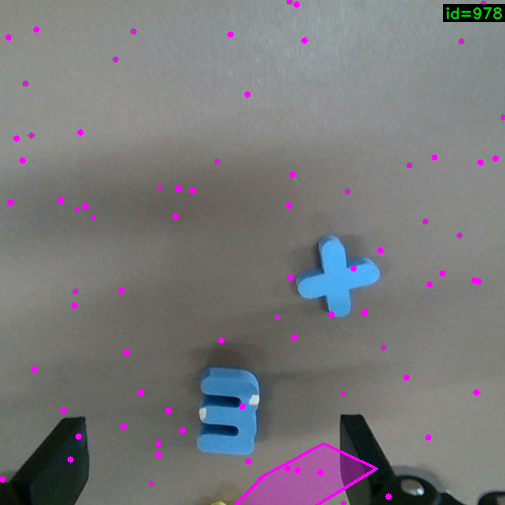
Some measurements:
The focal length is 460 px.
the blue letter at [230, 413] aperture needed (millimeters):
24
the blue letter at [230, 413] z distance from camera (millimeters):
184
